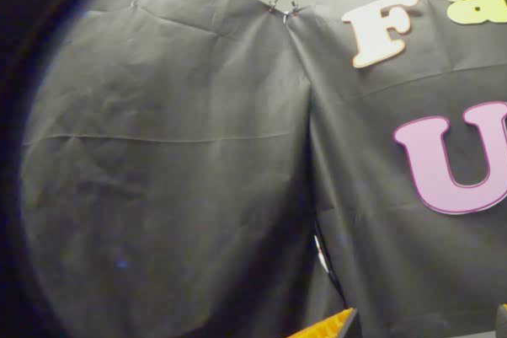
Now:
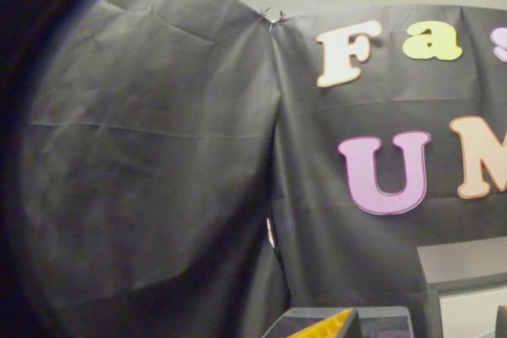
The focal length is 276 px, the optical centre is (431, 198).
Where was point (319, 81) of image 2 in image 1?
[355, 61]
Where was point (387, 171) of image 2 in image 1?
[462, 157]
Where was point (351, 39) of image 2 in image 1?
[384, 12]
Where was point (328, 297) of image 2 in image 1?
[403, 325]
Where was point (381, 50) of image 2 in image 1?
[422, 19]
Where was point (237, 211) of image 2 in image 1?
[272, 233]
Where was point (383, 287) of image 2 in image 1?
[472, 303]
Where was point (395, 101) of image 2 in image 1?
[456, 71]
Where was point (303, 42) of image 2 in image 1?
[326, 26]
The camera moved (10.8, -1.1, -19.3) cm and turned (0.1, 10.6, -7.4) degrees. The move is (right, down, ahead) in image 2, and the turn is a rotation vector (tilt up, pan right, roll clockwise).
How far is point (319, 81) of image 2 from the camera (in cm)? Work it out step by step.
Same point in image 1: (355, 61)
Lens distortion: too large to triangulate
Depth by eye: about 80.8 cm
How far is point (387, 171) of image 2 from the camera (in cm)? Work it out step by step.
Same point in image 1: (462, 157)
Lens distortion: too large to triangulate
Depth by eye: about 83.4 cm
